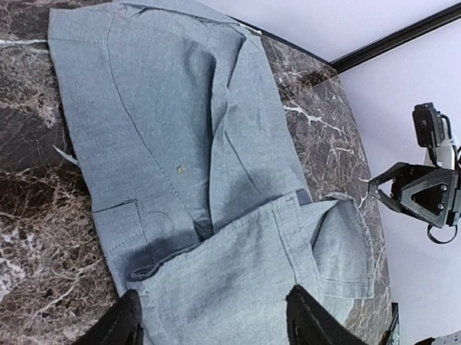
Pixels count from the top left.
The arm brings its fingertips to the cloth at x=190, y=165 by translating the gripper 17 mm to the left, 1 mm up and 124 mm forward.
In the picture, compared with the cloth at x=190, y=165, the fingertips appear lower.
